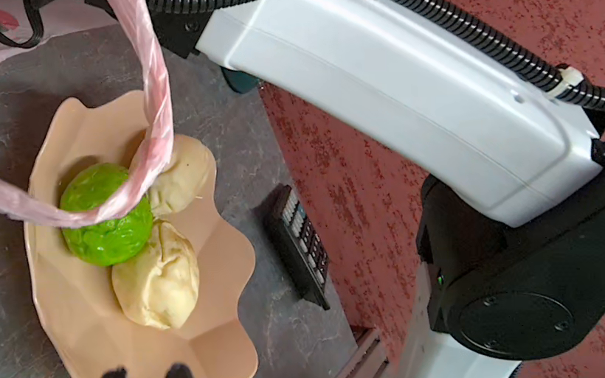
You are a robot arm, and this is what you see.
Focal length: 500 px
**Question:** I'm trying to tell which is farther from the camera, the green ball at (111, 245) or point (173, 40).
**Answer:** the green ball at (111, 245)

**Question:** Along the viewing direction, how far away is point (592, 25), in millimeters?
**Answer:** about 733 millimeters

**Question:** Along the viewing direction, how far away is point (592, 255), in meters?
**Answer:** about 0.277 meters

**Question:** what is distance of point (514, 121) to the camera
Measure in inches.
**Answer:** about 9.8 inches

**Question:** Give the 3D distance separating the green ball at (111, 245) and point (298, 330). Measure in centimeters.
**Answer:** about 36.1 centimeters

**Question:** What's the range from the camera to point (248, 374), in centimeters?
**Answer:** about 42.7 centimeters

